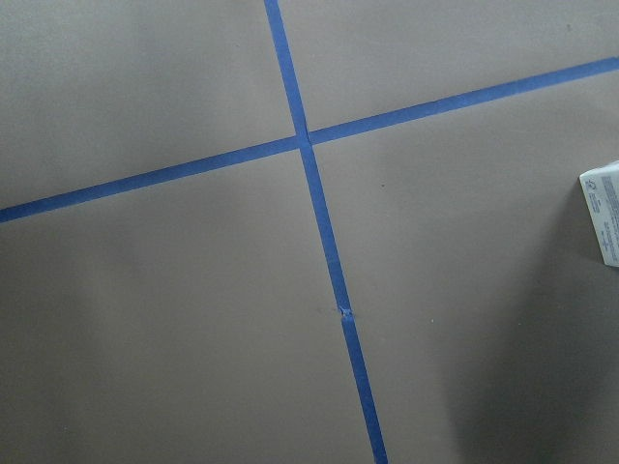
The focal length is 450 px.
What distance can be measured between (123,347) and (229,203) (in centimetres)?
13.9

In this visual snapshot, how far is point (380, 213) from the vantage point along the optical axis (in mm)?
335

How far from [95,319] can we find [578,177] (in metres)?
0.378

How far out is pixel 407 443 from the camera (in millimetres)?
345

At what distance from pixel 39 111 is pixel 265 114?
0.562ft

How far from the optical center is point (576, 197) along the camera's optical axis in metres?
0.329

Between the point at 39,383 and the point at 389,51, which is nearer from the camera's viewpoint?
the point at 389,51

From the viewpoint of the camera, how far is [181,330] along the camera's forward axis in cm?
34.5

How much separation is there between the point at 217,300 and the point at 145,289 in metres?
0.055

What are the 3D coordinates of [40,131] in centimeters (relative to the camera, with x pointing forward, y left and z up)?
(33.9, 20.4, 7.8)

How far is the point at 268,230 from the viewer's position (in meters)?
0.338

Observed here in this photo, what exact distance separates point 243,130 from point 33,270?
0.637ft

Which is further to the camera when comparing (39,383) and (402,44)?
(39,383)

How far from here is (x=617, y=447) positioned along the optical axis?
1.115ft

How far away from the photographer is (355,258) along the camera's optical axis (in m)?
0.338

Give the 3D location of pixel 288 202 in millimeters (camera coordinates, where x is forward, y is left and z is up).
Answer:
(337, 16, 24)

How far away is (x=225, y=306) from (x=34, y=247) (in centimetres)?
15.4

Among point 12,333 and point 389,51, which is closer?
point 389,51

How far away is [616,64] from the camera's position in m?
0.322

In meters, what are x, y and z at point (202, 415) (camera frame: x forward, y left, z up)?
(0.348, 0.083, -0.140)

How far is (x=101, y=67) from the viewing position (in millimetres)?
335
